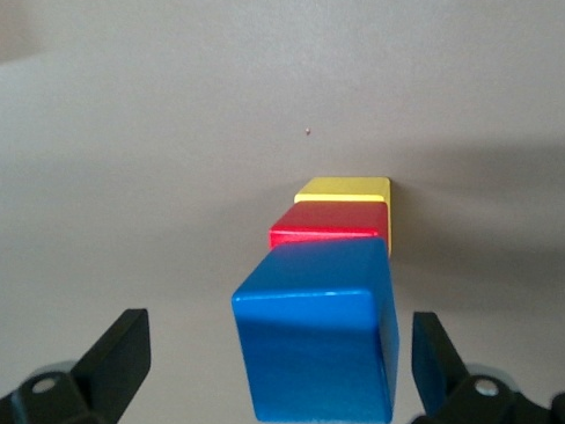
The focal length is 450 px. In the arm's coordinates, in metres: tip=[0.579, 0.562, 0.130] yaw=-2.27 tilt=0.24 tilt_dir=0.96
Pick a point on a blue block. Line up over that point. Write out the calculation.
Blue block: at (318, 345)
Spot straight below the gripper: (286, 323)
Gap right in the picture ≈ 0.016 m
Gap up in the picture ≈ 0.004 m
Picture right, in the arm's axes = (cos(yaw), sin(yaw)) = (cos(-2.27), sin(-2.27)) = (-0.644, -0.765)
Picture up, in the arm's axes = (-sin(yaw), cos(yaw)) = (0.765, -0.644)
Move = gap right × picture right + gap up × picture up = 0.016 × (-0.644, -0.765) + 0.004 × (0.765, -0.644) = (-0.007, -0.015) m
Target = tip + move = (0.579, 0.562) + (-0.007, -0.015) = (0.572, 0.547) m
Length of the move = √((-0.007)² + (-0.015)²) = 0.017 m
Lined up to begin with (within 0.02 m)? 0.017 < 0.02, so yes
